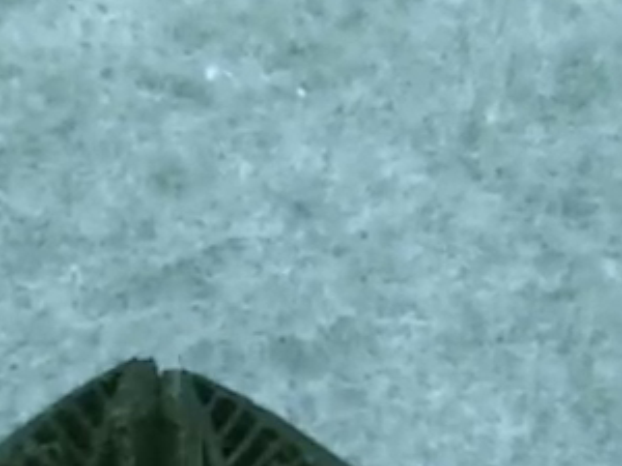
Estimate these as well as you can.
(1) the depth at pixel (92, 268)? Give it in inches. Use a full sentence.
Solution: As far as I can tell, pixel (92, 268) is 4.9 inches from the camera.
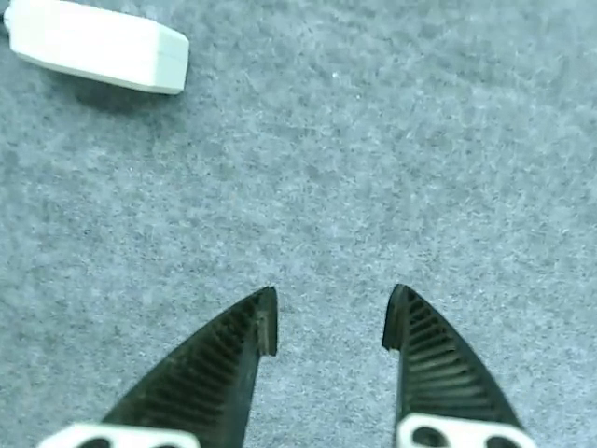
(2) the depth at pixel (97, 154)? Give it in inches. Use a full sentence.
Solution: As far as I can tell, pixel (97, 154) is 6.7 inches from the camera.
